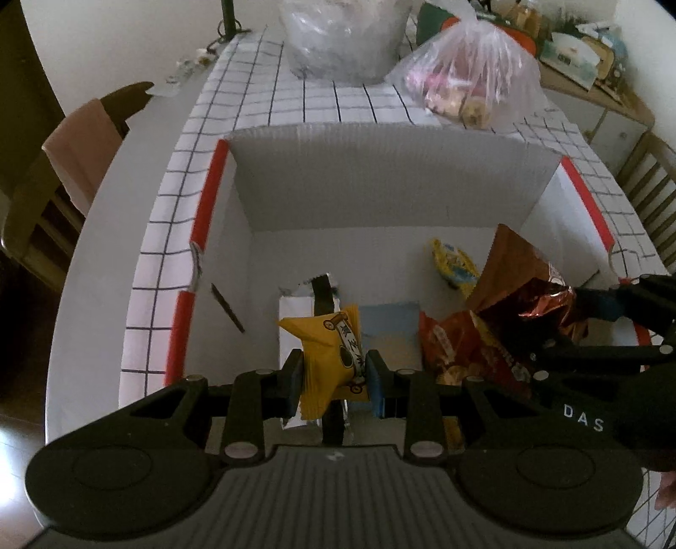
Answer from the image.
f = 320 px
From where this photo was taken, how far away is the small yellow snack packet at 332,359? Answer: 5.5 inches.
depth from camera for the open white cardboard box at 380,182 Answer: 9.5 inches.
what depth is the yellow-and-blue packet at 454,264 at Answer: 9.6 inches.
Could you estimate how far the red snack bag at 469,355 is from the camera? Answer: 7.6 inches.
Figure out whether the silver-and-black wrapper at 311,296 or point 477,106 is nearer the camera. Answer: The silver-and-black wrapper at 311,296.
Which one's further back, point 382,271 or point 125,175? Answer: Point 125,175.
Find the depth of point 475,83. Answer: 13.0 inches.
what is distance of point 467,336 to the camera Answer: 7.8 inches.
